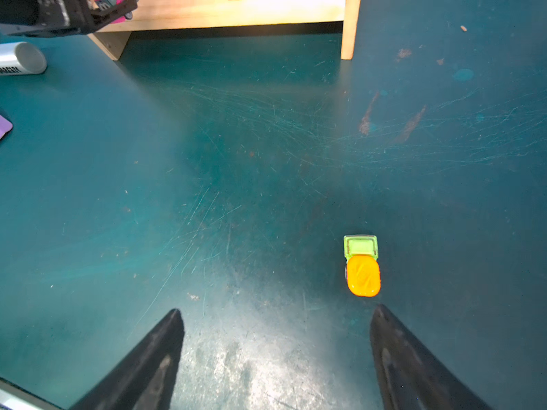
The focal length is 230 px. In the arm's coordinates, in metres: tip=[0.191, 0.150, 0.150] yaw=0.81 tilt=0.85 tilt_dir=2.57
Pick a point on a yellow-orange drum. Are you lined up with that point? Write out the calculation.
Yellow-orange drum: at (362, 266)
Where the gripper would land, going straight down: (300, 297)
Offset right in the image ≈ 0.056 m
Offset up in the image ≈ 0.024 m
Image right, in the arm's axes = (cos(yaw), sin(yaw)) = (cos(0.81), sin(0.81)) = (0.689, 0.724)
Image up, in the arm's axes = (-sin(yaw), cos(yaw)) = (-0.724, 0.689)
Move = offset right × image right + offset up × image up = 0.056 × (0.689, 0.724) + 0.024 × (-0.724, 0.689) = (0.021, 0.057) m
New position = tip + move = (0.191, 0.150) + (0.021, 0.057) = (0.212, 0.207) m
Distance to move = √(0.021² + 0.057²) = 0.061 m
Lined up (within 0.02 m)? 0.061 ≥ 0.02, so no
